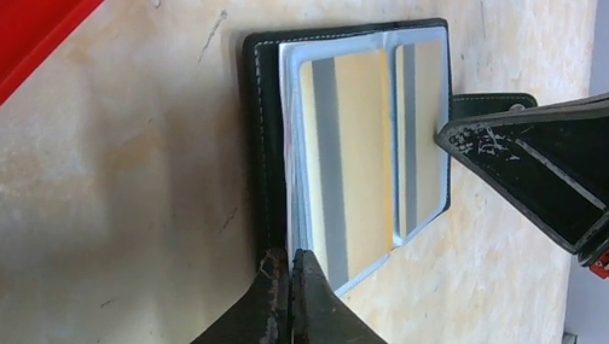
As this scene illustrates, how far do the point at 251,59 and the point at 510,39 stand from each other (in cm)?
27.6

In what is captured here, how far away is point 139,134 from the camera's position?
137mm

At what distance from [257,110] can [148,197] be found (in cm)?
4.3

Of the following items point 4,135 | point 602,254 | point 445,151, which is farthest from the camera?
point 445,151

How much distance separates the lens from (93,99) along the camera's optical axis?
0.125 meters

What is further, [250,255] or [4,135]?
[250,255]

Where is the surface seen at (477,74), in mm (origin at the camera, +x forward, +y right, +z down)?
(329, 107, -61)

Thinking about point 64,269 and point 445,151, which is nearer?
point 64,269

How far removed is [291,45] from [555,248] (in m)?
0.492

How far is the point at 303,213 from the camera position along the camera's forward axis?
0.582 ft

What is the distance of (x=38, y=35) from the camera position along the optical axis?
82 millimetres

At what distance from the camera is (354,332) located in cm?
8.5

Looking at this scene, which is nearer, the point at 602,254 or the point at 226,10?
the point at 226,10

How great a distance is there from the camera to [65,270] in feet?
0.402

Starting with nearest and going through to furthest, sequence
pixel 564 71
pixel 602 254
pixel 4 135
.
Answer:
1. pixel 4 135
2. pixel 602 254
3. pixel 564 71

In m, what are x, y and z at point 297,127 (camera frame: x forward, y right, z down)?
(0.171, -0.002, -0.014)

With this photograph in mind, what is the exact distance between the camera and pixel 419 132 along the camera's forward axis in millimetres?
246

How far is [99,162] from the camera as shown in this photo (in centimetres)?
12.8

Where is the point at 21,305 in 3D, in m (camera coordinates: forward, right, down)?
(0.115, -0.064, 0.030)

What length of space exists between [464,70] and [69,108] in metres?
0.246

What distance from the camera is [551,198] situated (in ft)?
0.767

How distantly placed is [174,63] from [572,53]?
1.639 ft

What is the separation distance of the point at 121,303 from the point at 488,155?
0.178m
